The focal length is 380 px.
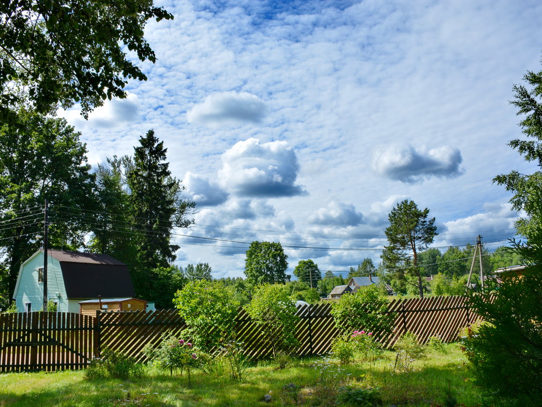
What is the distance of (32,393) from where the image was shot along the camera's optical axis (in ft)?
22.3

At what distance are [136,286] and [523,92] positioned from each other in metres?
32.0

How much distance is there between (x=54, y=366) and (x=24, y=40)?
7436mm

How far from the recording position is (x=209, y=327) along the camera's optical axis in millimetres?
8957

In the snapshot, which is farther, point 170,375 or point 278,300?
point 278,300

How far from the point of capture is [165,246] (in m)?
39.2

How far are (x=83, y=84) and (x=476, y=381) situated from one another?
7881mm

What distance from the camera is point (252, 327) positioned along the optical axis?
9622mm

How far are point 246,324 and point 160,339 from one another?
7.11 ft

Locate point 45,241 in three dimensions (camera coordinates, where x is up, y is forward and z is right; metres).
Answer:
(-2.31, 22.41, -13.56)

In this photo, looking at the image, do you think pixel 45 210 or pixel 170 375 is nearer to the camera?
pixel 170 375

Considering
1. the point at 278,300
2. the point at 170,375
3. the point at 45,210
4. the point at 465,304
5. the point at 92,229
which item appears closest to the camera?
the point at 465,304

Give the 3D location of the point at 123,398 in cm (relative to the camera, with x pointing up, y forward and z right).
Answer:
(-310, 598, -235)

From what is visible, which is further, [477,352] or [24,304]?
[24,304]

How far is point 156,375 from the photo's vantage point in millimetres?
8096

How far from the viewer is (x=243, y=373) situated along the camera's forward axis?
8016mm

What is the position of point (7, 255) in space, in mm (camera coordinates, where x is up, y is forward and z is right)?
(-4307, 30986, -21953)

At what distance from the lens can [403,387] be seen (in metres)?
6.08

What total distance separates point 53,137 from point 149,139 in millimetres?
9630

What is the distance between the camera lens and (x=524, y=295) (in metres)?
2.98

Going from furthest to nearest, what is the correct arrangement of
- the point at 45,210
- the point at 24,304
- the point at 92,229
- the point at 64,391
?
the point at 92,229 → the point at 24,304 → the point at 45,210 → the point at 64,391

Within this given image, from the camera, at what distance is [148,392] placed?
621cm

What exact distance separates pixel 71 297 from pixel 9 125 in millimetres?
22470
